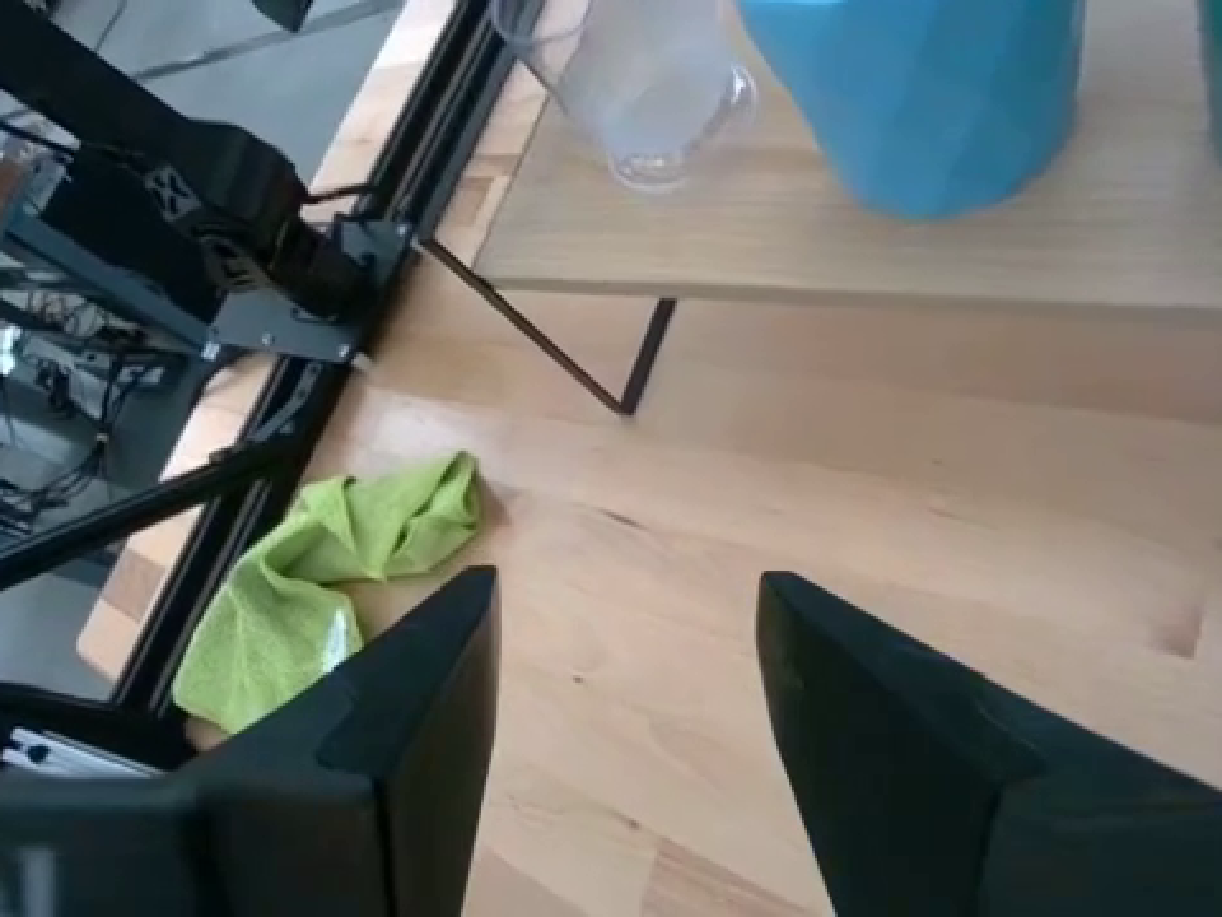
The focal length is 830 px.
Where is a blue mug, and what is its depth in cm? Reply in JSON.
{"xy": [927, 80], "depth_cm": 22.1}
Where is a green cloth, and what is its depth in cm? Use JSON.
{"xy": [367, 531], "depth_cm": 51.9}
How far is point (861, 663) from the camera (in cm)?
7.7
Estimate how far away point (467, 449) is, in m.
0.550
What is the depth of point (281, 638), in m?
0.534
